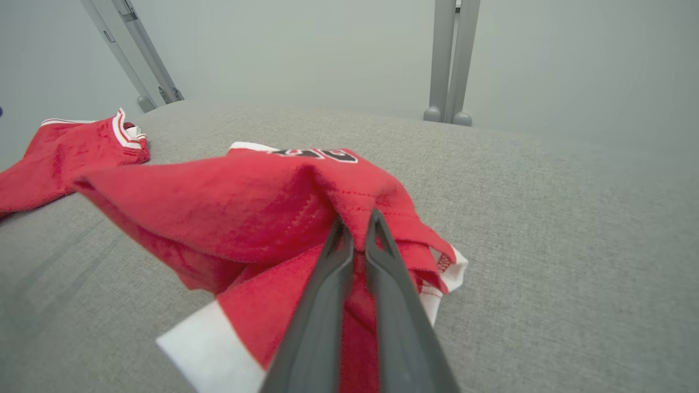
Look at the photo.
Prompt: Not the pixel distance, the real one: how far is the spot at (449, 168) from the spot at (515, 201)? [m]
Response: 0.065 metres

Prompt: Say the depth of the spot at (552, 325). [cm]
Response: 14.8 centimetres

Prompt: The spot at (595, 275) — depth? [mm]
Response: 165 millimetres

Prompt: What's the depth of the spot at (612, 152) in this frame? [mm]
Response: 260 millimetres

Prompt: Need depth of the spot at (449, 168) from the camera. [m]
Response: 0.259 metres

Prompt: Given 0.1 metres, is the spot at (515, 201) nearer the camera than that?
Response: no

